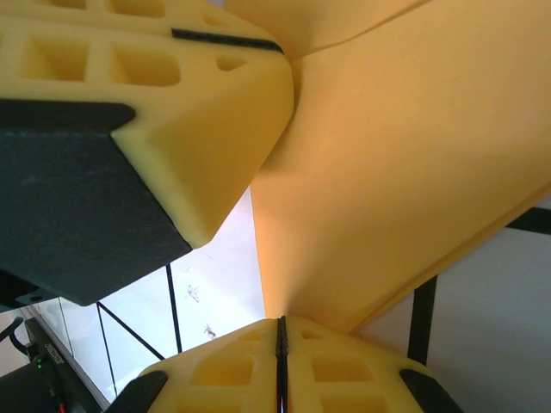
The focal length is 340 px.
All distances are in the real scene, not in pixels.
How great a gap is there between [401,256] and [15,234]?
0.221 ft

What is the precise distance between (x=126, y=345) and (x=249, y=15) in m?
0.19

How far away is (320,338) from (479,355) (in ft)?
0.10

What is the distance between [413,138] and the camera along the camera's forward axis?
6.2 centimetres

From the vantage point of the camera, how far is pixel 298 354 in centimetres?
6.9

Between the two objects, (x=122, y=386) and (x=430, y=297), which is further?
(x=122, y=386)

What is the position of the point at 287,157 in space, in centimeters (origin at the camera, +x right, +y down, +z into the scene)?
(0.3, -1.3, 8.2)

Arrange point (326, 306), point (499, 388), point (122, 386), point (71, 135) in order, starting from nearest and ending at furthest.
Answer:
point (71, 135), point (499, 388), point (326, 306), point (122, 386)

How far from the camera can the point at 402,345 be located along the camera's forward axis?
0.07m

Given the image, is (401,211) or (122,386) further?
(122,386)

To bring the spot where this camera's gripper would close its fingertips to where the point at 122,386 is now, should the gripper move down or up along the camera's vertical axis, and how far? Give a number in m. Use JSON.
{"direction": "down", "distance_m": 0.085}

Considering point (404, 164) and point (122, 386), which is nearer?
point (404, 164)

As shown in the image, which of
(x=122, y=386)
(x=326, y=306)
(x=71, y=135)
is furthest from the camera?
(x=122, y=386)

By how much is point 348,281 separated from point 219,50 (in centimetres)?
5.6

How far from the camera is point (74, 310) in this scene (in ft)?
0.88

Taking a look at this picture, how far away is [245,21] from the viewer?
69mm

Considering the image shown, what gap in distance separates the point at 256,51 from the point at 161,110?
26 millimetres

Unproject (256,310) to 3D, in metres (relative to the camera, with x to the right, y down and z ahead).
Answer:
(-0.006, 0.031, 0.106)

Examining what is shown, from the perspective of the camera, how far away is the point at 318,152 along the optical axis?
7.6cm

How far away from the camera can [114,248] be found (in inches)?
2.42

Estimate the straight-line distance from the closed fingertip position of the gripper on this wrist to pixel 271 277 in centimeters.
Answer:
1.6

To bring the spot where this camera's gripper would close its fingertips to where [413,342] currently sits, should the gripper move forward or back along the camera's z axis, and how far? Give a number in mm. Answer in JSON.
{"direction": "back", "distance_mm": 21}

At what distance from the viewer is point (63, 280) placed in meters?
0.07

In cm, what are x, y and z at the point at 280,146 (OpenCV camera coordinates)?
(0.1, -1.5, 8.3)

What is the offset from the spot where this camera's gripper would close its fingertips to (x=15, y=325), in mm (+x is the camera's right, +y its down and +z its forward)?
(-293, 95, 283)

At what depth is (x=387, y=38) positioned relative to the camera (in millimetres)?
60

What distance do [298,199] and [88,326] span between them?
0.24 metres
